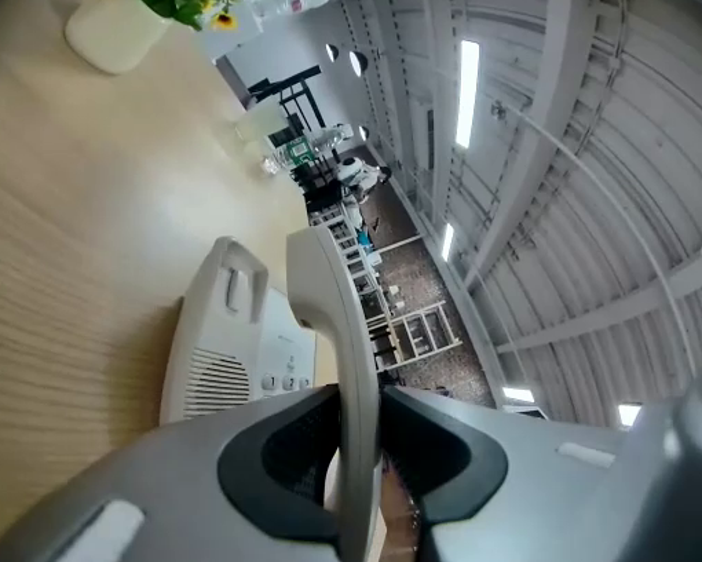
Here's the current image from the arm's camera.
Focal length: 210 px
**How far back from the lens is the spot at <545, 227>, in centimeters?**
Around 186.0 centimeters.

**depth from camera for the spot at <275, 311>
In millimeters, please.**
178 millimeters.

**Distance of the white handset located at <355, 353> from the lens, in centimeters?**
Approximately 9.9 centimeters.

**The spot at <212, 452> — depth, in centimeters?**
Estimated at 4.6 centimeters.

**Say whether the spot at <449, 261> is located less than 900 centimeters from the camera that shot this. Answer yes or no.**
Yes.

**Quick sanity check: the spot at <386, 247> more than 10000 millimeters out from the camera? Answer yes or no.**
No.

